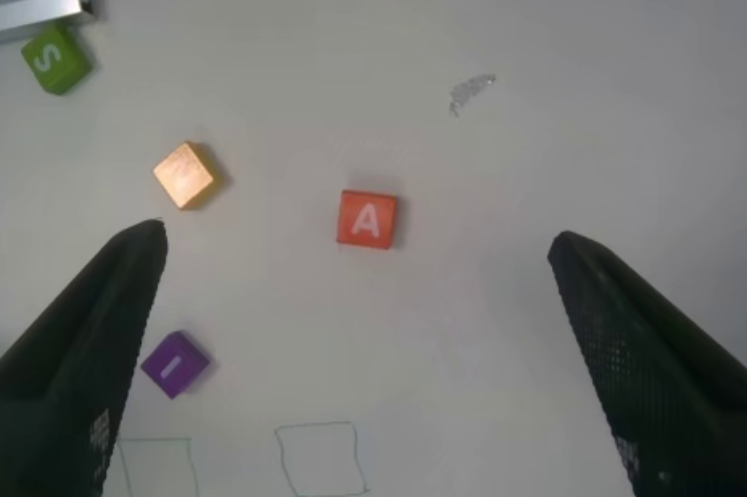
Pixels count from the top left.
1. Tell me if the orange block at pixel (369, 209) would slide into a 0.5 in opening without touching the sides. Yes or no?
No.
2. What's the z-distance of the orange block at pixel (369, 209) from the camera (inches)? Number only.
11
